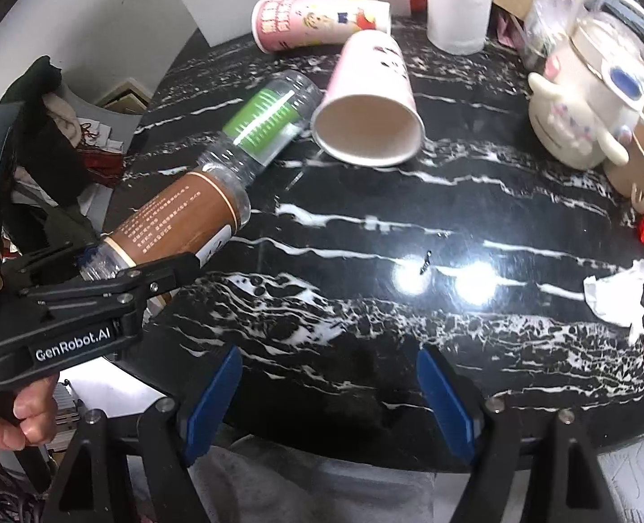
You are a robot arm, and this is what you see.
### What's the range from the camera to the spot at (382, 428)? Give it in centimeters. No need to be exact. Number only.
20

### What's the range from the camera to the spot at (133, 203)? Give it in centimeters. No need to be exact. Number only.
33

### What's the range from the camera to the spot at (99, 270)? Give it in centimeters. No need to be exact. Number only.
13

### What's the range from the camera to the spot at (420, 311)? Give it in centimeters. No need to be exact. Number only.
21

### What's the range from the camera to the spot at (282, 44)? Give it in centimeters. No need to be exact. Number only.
27

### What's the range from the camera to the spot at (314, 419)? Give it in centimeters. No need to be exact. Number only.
22

